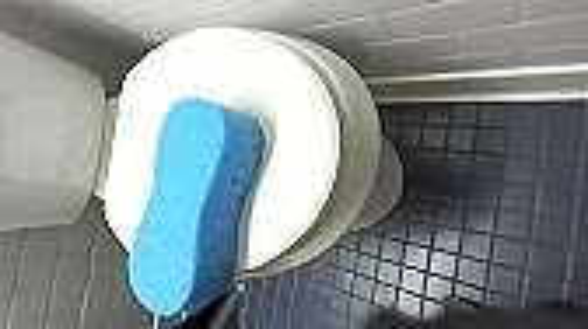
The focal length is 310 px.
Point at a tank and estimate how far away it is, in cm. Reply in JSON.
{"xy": [47, 131], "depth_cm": 54.2}
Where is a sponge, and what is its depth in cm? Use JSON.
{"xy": [197, 204], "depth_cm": 30.8}
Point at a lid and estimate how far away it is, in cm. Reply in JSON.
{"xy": [288, 113], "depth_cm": 33.8}
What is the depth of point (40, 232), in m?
0.705
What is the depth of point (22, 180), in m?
0.526
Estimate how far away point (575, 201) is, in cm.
51.8
